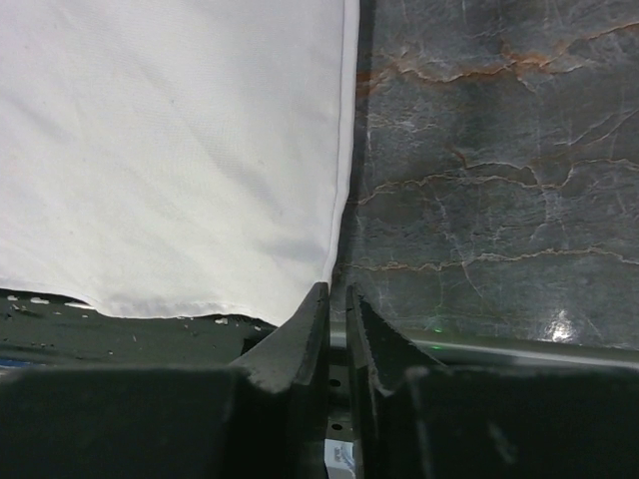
[request] Does the gap between the lens and the spot at (490, 324) exceed 76 mm?
[reply] yes
[request] Which is further off, the spot at (604, 247) or the spot at (634, 138)?
[reply] spot at (604, 247)
[request] Which would the camera see as farther away: the spot at (239, 353) or the spot at (276, 121)?
[reply] spot at (276, 121)
[request] How far away from the viewer does the spot at (187, 153) sit? Measure in mm.
[reply] 161
[request] What distance separates the spot at (623, 230) from the camera? Measure in mm.
[reply] 145
[request] Judging from the image, how far is the spot at (239, 353) from the spot at (187, 153)? Measure in mm.
[reply] 98
[request] For the log: distance between the spot at (634, 138) and the spot at (276, 121)? Measure in mm.
[reply] 113
[request] Quick check: how far is the spot at (604, 247) from the spot at (623, 230)? Measure in mm.
[reply] 9
